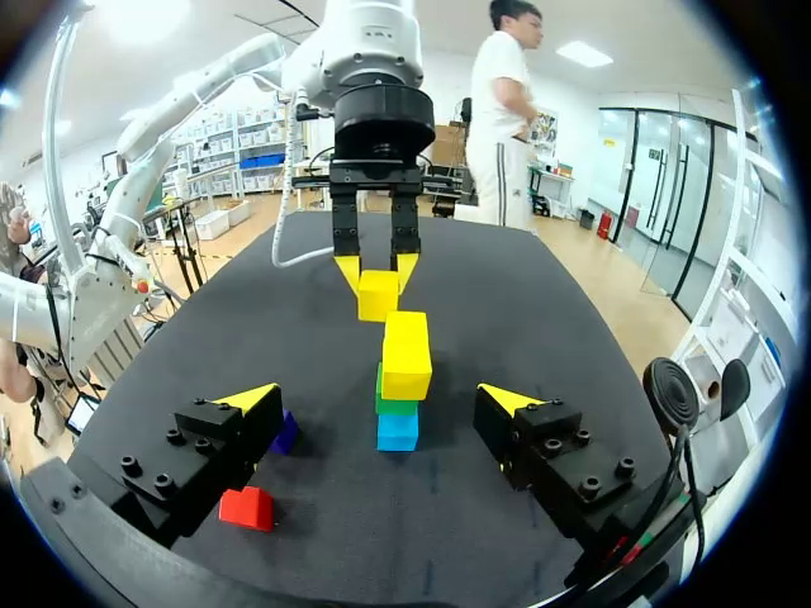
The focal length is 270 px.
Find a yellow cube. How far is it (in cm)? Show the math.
Pixel: (378, 297)
Endpoints: (378, 271), (378, 321)
Size in the image = 321 - 271 = 50 px
True size ≈ 4.0 cm
Distance = focal length * true size / size in the image = 270 * 4.0 / 50 = 21.6 cm
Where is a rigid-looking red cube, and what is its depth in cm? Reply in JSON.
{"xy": [255, 506], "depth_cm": 11.7}
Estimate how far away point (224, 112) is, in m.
3.343
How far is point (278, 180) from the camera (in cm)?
401.0
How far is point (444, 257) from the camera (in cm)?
48.6
